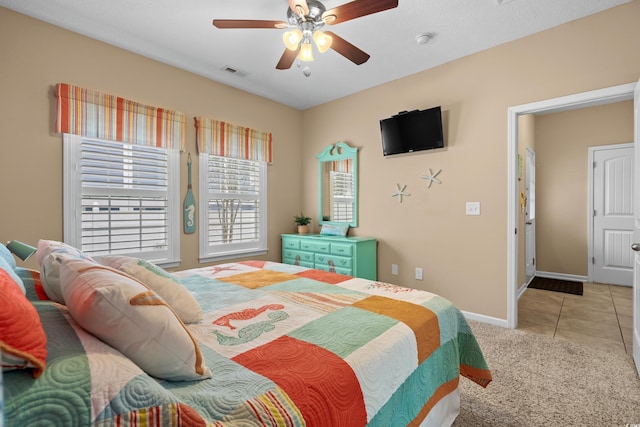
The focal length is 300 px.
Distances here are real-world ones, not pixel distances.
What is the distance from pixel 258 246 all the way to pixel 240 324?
9.61 ft

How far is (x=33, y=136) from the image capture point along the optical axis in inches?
97.1

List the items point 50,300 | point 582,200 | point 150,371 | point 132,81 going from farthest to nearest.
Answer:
1. point 582,200
2. point 132,81
3. point 50,300
4. point 150,371

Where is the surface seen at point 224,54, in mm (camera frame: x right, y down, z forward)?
(-980, -1631, 3104)

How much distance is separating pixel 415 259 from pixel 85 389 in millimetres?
3377

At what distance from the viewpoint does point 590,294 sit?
405 cm

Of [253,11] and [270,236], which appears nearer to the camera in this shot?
[253,11]

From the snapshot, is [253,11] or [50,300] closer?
[50,300]

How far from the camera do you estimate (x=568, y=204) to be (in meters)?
4.92

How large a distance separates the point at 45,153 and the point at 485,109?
159 inches

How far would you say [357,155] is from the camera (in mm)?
4086

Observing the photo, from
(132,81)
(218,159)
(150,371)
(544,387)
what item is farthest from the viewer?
(218,159)

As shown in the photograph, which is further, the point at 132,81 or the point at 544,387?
the point at 132,81

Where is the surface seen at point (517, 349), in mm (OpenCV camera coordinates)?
(1626, 1120, 2490)

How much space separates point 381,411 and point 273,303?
2.28 feet

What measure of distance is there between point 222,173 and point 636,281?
3972 mm

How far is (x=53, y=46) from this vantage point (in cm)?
255

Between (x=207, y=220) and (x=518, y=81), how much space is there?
3564mm

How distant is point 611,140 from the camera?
14.8 feet

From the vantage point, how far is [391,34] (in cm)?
276

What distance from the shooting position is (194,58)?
3.17m

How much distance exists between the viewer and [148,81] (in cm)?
310

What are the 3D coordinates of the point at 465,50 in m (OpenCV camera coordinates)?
(1.47, -1.64, 3.05)
